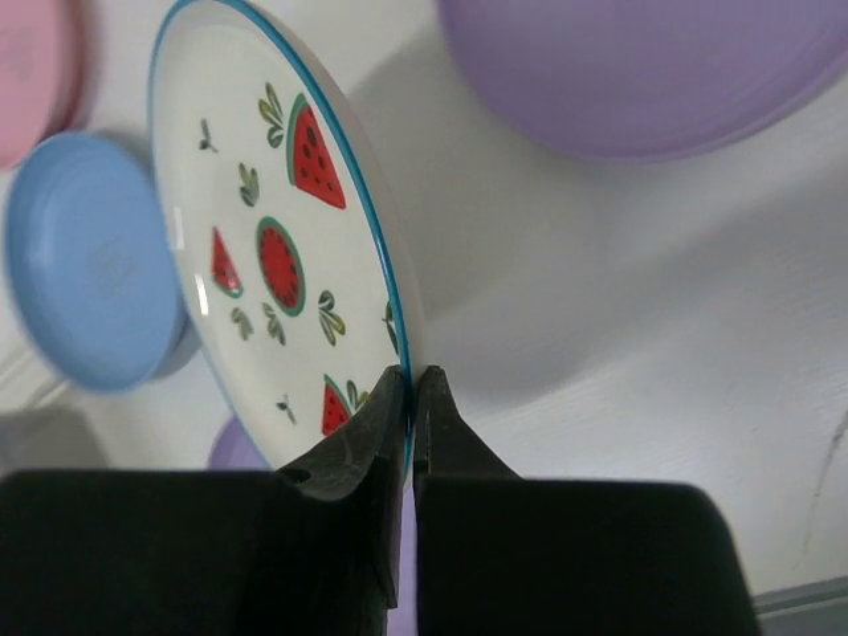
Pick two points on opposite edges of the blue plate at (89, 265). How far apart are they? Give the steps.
Physical size ≈ 20.1 cm
Edges: (57, 135), (120, 389)
Apparent size = √((120 − 57)² + (389 − 135)²) = 262 px
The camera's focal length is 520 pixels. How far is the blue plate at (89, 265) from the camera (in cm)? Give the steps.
Depth = focal length × physical size ÷ apparent size = 520 × 20.1 ÷ 262 = 39.9 cm
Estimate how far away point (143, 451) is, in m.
0.436
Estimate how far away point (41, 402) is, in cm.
48.0
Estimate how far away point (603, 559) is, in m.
0.031
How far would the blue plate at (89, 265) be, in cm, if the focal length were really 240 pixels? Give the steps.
Depth = focal length × physical size ÷ apparent size = 240 × 20.1 ÷ 262 = 18.4 cm
